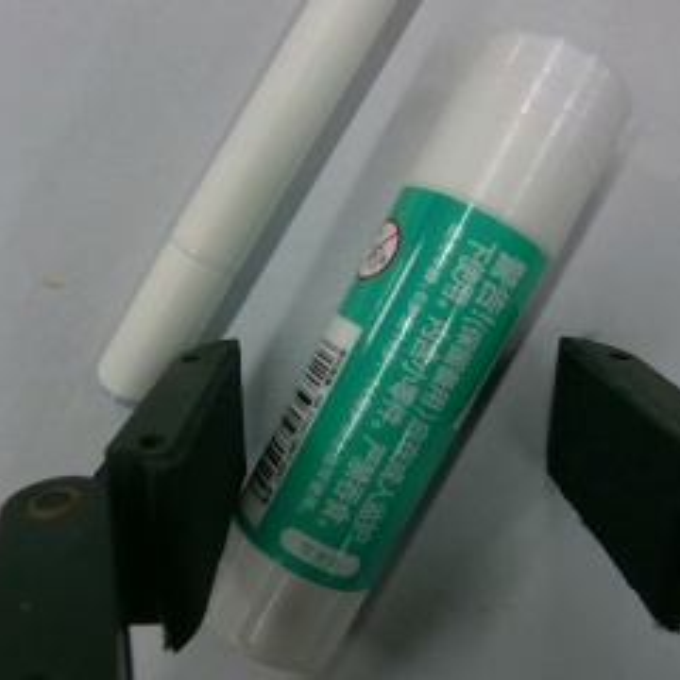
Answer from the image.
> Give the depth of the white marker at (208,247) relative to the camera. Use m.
0.104 m.
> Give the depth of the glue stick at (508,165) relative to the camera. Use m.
0.084 m.
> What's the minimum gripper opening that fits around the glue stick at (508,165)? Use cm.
2.3 cm.
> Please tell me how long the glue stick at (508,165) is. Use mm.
96 mm.
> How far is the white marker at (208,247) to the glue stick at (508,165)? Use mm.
50 mm.
